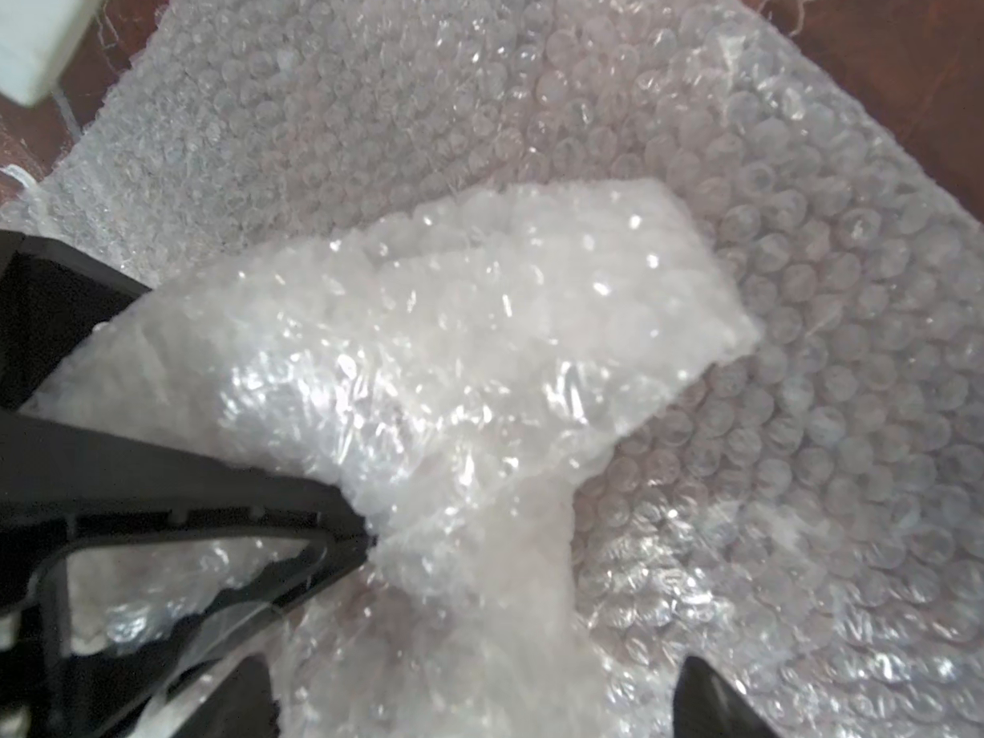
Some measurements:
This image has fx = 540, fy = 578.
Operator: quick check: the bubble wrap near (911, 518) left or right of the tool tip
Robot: right
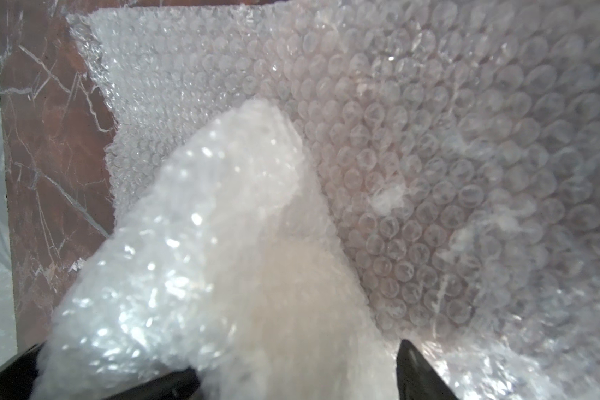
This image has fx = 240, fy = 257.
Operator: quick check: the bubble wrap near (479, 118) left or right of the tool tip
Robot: right
